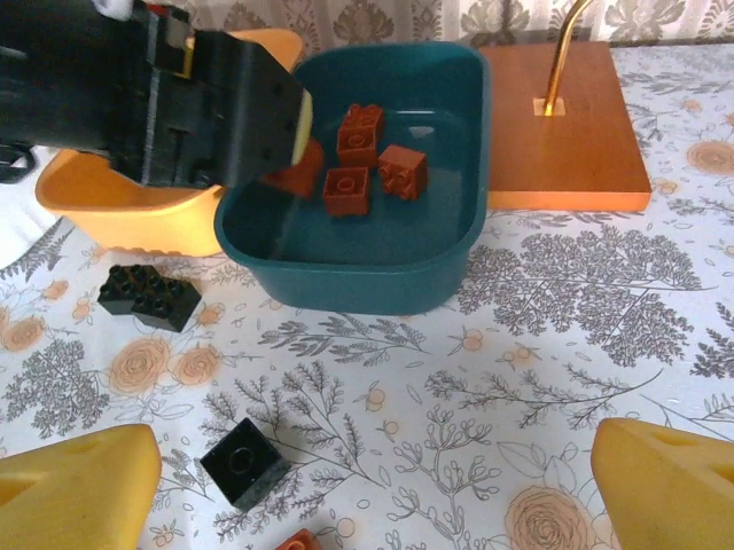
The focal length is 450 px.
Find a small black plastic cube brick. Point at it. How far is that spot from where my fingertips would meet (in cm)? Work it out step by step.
Where the fingertips would meet: at (376, 445), depth ≈ 9.3 cm
Small black plastic cube brick: at (246, 466), depth ≈ 22.5 cm
Forward = object depth - fingertip depth = 22.5 - 9.3 = 13.2 cm
Right of the fingertips ≈ -6.4 cm
Down from the fingertips ≈ 6.2 cm
Distance = √(forward² + right² + down²) = √(13.2² + (-6.4)² + 6.2²) = 15.9 cm
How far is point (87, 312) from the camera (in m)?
0.33
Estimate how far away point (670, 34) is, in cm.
44.3
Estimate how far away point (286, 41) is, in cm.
40.9
